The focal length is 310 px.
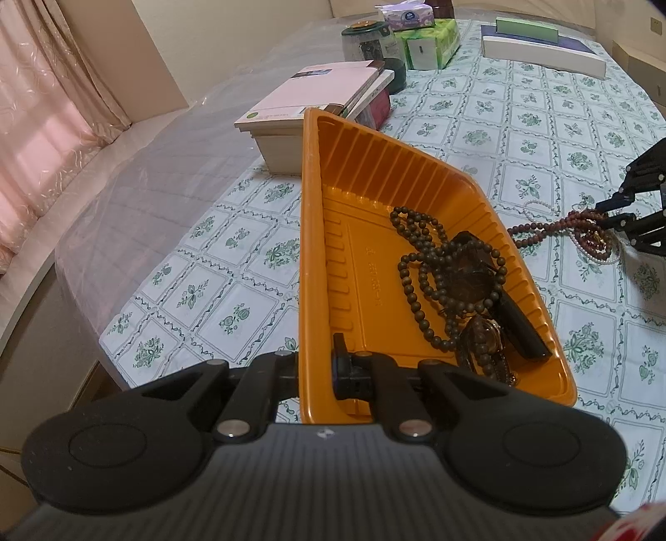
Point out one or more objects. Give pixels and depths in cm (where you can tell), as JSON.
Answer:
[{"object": "dark bead strand", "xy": [421, 258]}, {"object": "orange tray", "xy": [375, 167], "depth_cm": 29.8}]

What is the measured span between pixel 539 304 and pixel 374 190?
0.642 feet

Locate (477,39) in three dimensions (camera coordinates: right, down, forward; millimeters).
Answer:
(495, -734, 724)

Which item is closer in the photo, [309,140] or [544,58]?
[309,140]

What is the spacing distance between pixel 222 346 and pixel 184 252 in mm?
195

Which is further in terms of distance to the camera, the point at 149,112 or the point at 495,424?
the point at 149,112

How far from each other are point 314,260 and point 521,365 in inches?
7.56

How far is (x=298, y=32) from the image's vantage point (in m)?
1.291

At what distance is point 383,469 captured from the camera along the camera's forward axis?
0.048m

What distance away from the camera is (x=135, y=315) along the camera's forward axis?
37.9cm

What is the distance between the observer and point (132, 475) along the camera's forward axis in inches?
1.55

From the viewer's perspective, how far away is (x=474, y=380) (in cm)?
7.7

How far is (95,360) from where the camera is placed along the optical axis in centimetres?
96.8

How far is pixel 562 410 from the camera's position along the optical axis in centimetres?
5.3

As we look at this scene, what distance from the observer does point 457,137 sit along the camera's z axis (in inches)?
16.90

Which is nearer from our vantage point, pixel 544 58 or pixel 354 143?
pixel 354 143

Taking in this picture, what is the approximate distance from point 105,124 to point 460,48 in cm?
173.7

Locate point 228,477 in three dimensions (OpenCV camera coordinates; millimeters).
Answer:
(-18, 39, 45)
